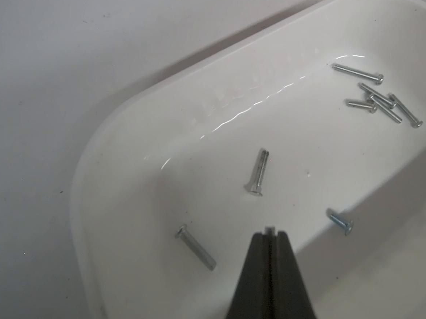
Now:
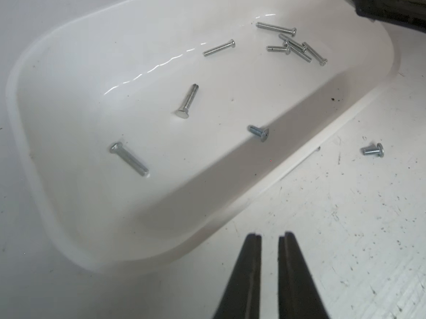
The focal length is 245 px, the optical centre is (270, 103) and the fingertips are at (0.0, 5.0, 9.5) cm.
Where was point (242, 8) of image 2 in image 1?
[319, 50]
